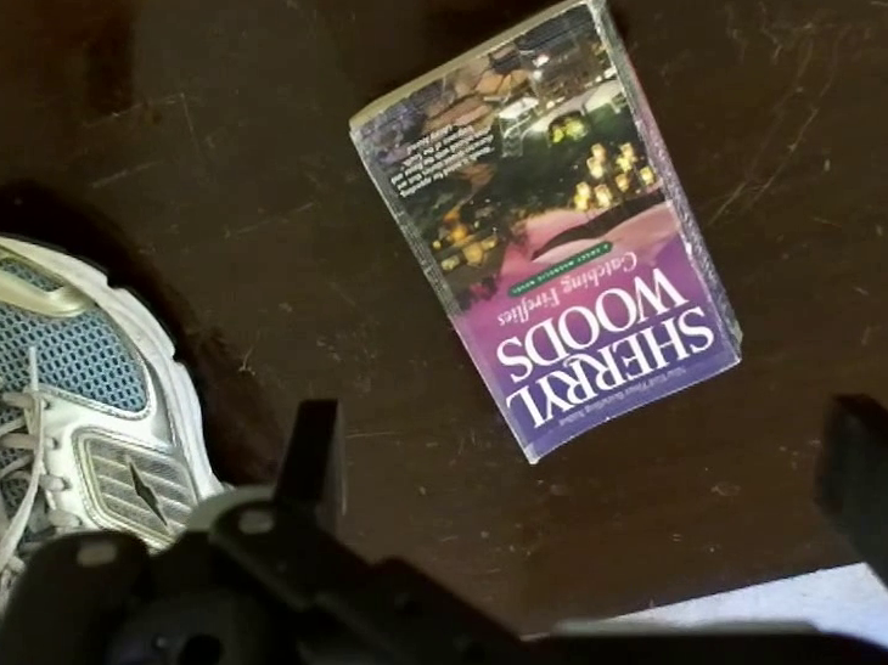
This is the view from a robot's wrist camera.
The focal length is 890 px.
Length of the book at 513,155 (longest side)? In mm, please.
I make the book at 513,155 about 171 mm.
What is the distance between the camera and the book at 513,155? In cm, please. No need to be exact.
It's 35 cm away.
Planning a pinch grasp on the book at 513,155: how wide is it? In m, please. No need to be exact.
Roughly 0.11 m.
